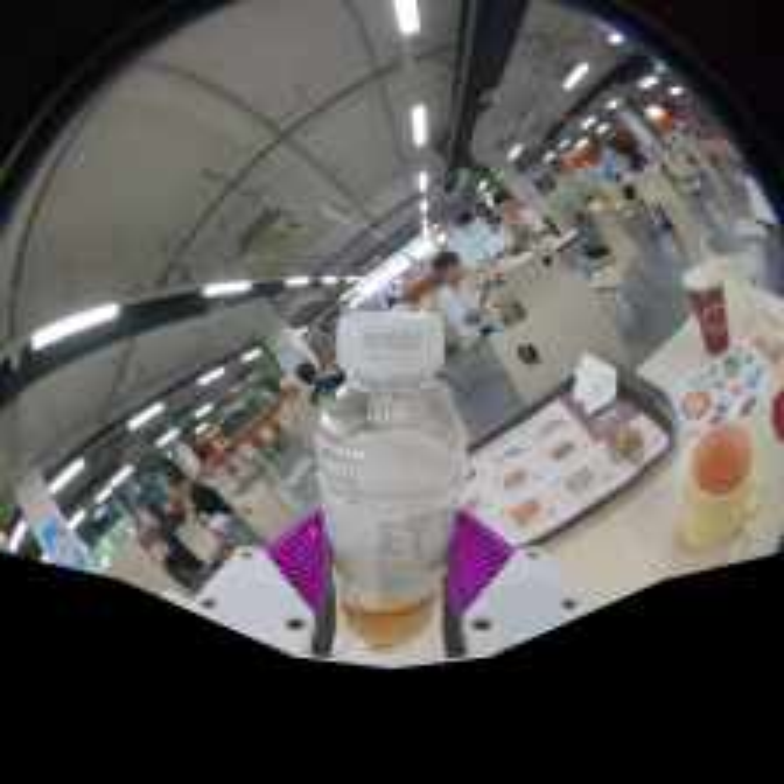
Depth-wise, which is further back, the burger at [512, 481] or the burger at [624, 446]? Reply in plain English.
The burger at [512, 481] is farther.

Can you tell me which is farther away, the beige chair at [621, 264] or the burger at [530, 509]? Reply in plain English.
I think the beige chair.

